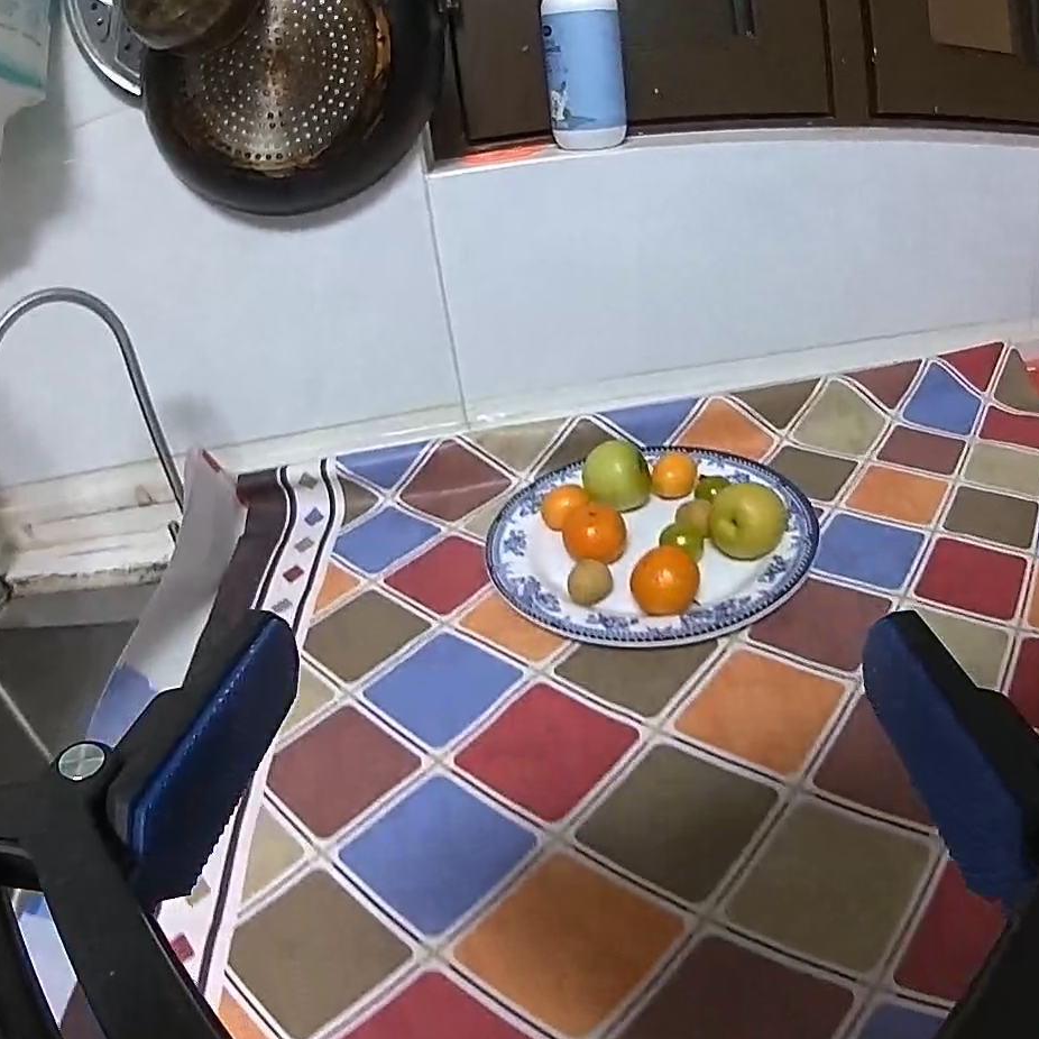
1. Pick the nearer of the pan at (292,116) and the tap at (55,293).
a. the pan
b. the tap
b. the tap
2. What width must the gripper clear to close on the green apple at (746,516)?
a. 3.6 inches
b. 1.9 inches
b. 1.9 inches
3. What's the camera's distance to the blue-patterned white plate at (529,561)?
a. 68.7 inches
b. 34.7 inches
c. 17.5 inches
c. 17.5 inches
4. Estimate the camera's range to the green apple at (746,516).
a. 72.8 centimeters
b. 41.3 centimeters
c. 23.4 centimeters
b. 41.3 centimeters
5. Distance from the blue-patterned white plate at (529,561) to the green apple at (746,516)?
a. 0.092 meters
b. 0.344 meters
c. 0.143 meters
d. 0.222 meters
c. 0.143 meters
